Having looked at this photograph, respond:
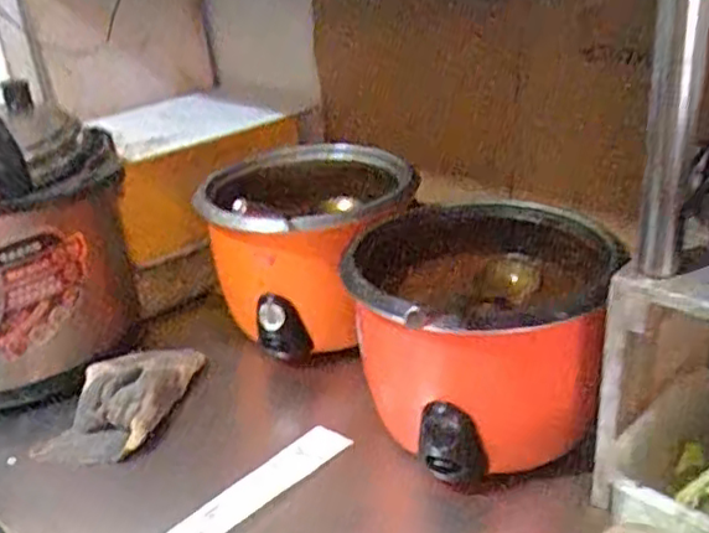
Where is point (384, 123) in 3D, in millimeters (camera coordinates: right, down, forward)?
(48, -222, 1176)

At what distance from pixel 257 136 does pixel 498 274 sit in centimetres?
43.4

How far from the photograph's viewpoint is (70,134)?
111.3 cm

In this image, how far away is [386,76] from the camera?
1083mm

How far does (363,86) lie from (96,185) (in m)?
0.419

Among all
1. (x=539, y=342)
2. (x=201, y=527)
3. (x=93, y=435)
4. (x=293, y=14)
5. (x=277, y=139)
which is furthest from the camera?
(x=293, y=14)

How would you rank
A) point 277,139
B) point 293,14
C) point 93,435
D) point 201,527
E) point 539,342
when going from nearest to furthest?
point 539,342, point 201,527, point 93,435, point 277,139, point 293,14

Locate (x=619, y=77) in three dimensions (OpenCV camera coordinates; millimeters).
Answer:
(247, -176, 700)

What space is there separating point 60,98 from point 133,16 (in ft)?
0.746

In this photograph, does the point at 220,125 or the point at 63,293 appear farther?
the point at 220,125

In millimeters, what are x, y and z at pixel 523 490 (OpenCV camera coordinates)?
(168, 222, 737)

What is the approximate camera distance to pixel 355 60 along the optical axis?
112.3cm

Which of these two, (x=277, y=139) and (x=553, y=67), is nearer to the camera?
(x=553, y=67)

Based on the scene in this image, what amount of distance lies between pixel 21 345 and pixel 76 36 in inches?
20.97

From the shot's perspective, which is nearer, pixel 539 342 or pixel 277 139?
pixel 539 342

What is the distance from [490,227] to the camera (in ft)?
2.711

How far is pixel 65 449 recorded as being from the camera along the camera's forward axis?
84.5 centimetres

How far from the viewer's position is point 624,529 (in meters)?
0.568

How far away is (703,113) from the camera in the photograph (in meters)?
0.945

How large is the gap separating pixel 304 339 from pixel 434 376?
0.244m

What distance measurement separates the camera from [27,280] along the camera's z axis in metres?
0.861

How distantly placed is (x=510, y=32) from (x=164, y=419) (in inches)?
22.37

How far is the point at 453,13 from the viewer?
0.793 meters
